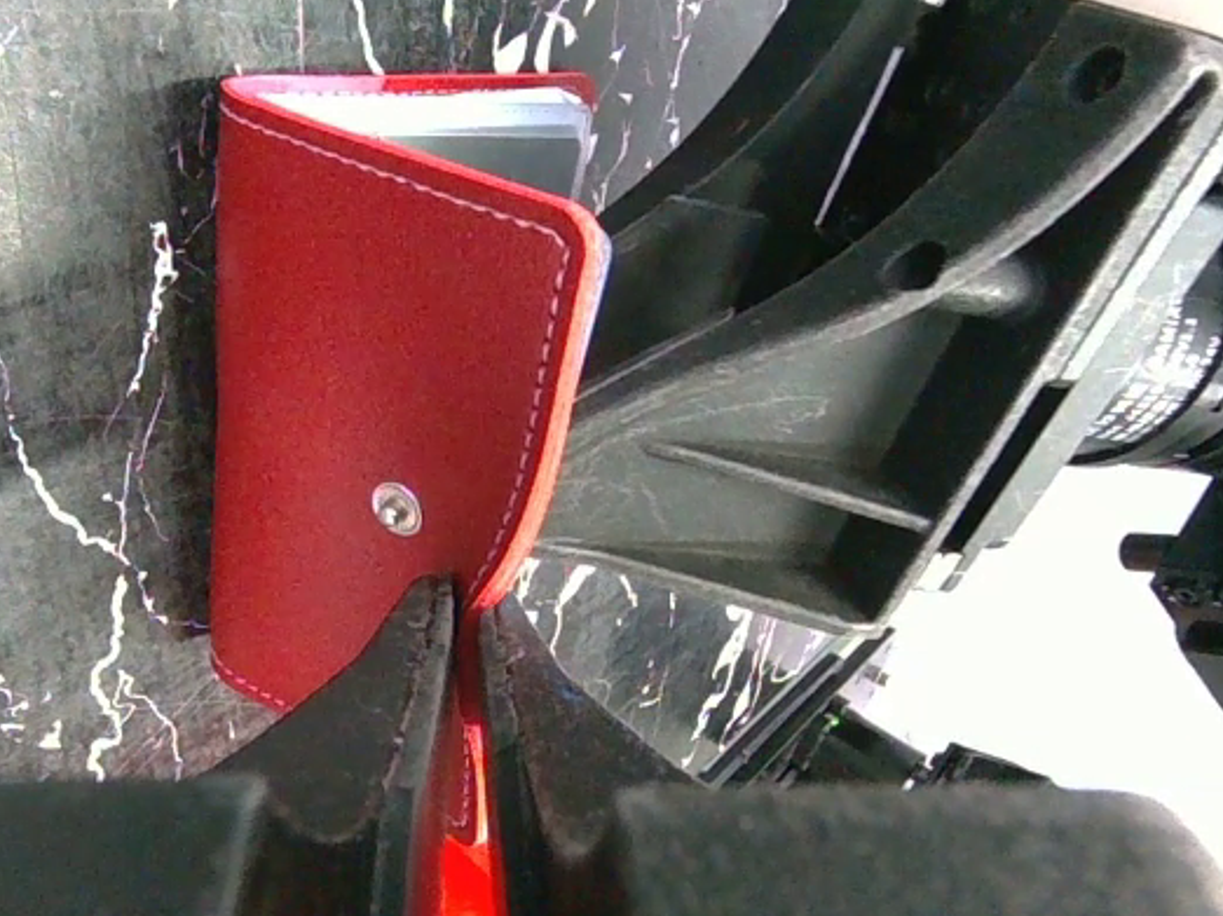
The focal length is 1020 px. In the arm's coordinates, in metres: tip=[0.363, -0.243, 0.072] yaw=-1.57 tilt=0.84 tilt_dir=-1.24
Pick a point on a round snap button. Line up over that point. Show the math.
Round snap button: pixel (394, 507)
Going straight down, the gripper lands at: (230, 450)
Gap right in the picture ≈ -0.003 m
Gap up in the picture ≈ 0.014 m, after correcting for the viewing angle (in raw pixels, the point is below the landing spot)
Picture right, in the arm's axes = (cos(yaw), sin(yaw)) = (cos(-1.57), sin(-1.57)) = (0.001, -1.000)
Picture up, in the arm's axes = (-sin(yaw), cos(yaw)) = (1.000, 0.001)
Move = gap right × picture right + gap up × picture up = -0.003 × (0.001, -1.000) + 0.014 × (1.000, 0.001) = (0.014, 0.003) m
New position = tip + move = (0.363, -0.243) + (0.014, 0.003) = (0.377, -0.240) m
Distance to move = √(0.014² + 0.003²) = 0.014 m
Lined up already (within 0.02 m)? 0.014 < 0.02, so yes
